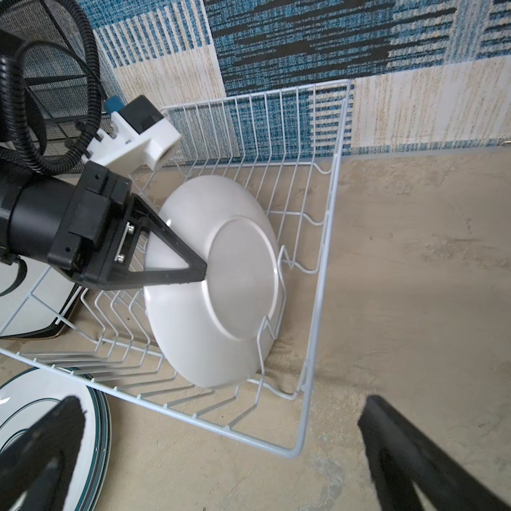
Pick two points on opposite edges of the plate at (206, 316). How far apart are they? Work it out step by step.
True span ≈ 18.7 cm
Edges: (196, 384), (234, 182)
Apparent span = √((234 - 196)² + (384 - 182)²) = 206 px
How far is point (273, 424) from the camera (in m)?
0.29
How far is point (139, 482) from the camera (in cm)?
29.7
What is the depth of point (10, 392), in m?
0.37
